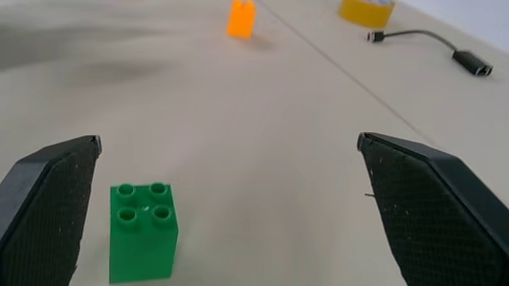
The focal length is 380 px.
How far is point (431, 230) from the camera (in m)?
0.071
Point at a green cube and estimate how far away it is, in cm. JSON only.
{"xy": [142, 231], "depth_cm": 17.1}
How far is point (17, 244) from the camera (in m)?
0.059
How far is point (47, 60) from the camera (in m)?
0.353
